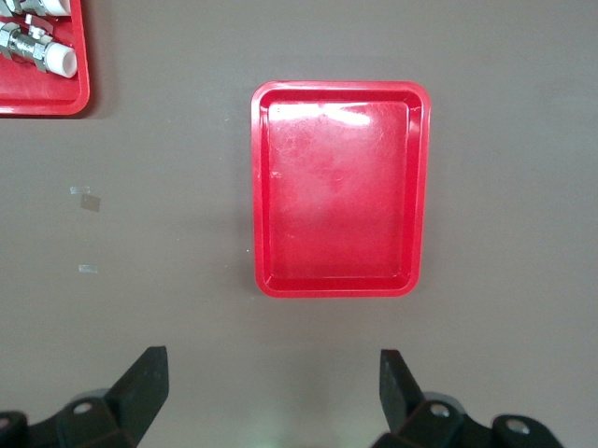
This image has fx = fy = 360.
How far in the gripper's pointing direction does the tray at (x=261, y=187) lie beyond the fingertips? Report lengths in centimeters.
=> 39.7
How far to the left or right of where the gripper is pointing is the tray? Report lengths in centimeters. Positive means right.
=> -4.6
